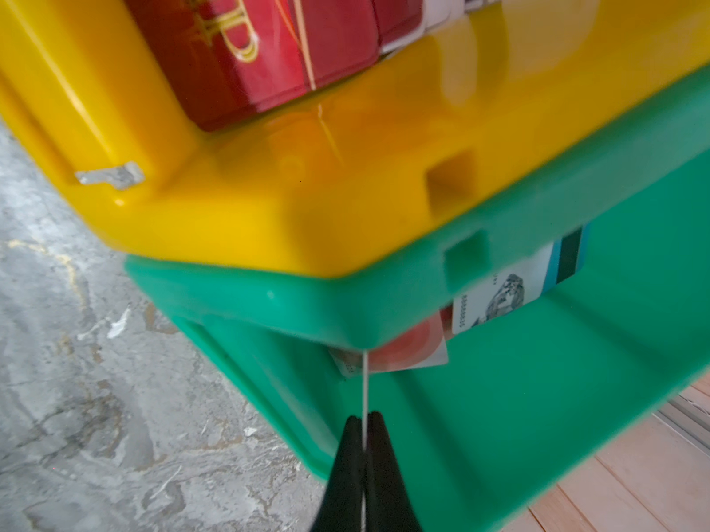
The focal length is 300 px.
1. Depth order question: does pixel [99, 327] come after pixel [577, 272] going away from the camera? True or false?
False.
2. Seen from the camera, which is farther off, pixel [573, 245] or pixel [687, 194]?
My answer is pixel [573, 245].
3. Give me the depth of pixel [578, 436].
111 millimeters from the camera.
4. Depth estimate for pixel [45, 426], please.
Estimated at 117 millimeters.
